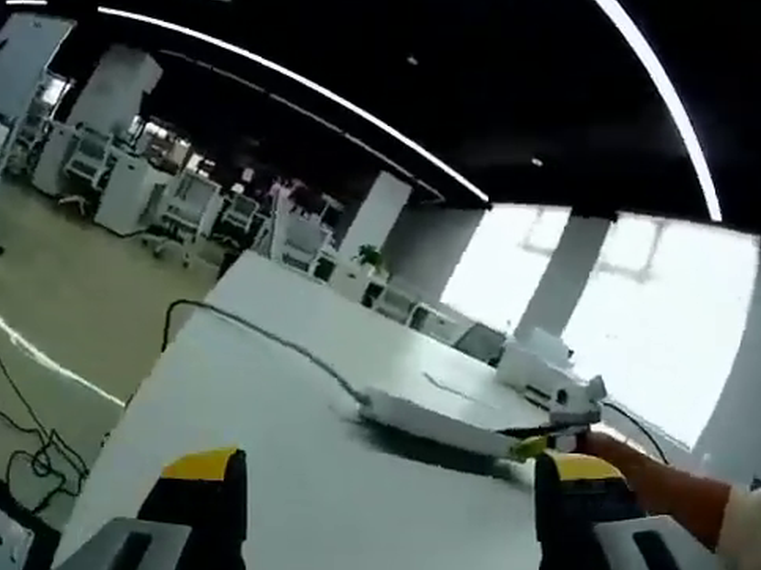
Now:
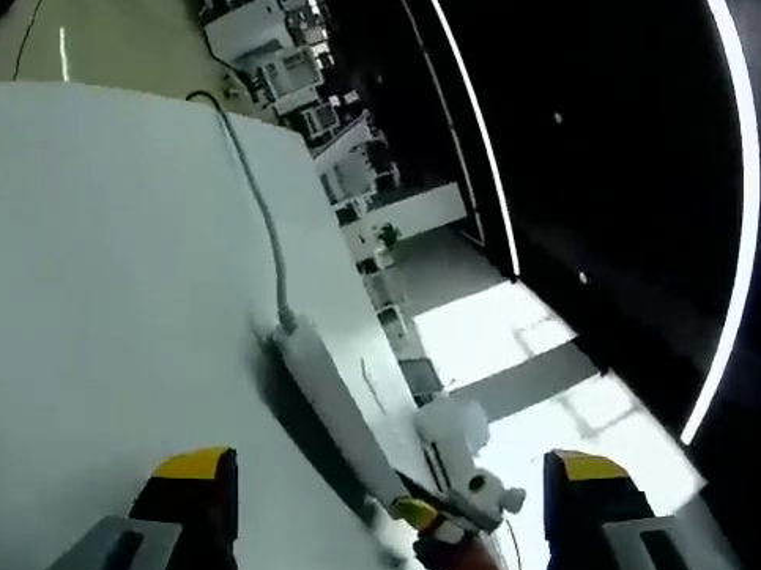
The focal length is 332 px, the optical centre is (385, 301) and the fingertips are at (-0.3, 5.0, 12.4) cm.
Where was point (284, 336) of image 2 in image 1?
[369, 409]
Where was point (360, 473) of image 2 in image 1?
[478, 450]
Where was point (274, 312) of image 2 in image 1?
[351, 400]
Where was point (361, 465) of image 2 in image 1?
[475, 445]
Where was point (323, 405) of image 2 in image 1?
[427, 428]
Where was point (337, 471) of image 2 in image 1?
[464, 460]
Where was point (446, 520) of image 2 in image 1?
[557, 437]
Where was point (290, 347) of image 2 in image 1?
[377, 412]
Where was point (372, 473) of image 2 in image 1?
[486, 444]
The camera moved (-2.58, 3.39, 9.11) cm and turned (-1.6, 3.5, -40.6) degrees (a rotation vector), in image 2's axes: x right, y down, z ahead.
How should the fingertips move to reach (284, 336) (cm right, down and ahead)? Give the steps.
In image 1: (369, 409)
Lens distortion: too large to triangulate
Depth ≈ 21.1 cm
Right of the camera ≈ -6.6 cm
Down from the camera ≈ 2.3 cm
From the fingertips = (right, down, depth) - fingertips = (-6.6, 2.3, 21.1) - (-0.3, 5.0, 12.4) = (-6.3, -2.7, 8.7) cm
Between the fingers? no
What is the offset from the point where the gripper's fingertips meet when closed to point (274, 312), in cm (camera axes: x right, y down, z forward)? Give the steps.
In image 1: (351, 400)
Lens distortion: too large to triangulate
Depth ≈ 27.8 cm
Right of the camera ≈ -9.6 cm
Down from the camera ≈ 1.0 cm
From the fingertips = (right, down, depth) - fingertips = (-9.6, 1.0, 27.8) - (-0.3, 5.0, 12.4) = (-9.3, -4.0, 15.4) cm
Between the fingers? no
